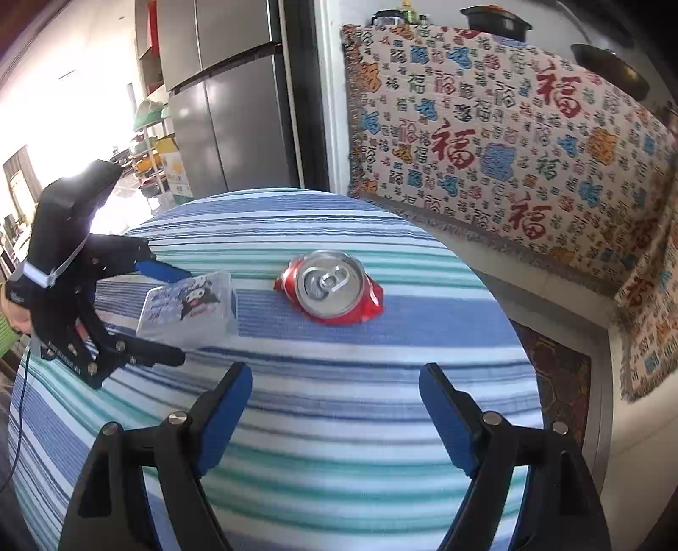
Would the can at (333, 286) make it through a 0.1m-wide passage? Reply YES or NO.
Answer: YES
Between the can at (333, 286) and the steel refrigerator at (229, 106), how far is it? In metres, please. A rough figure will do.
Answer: 0.96m
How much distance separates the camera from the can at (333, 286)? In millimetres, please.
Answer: 199mm
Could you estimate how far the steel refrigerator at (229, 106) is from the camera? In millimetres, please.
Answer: 735mm
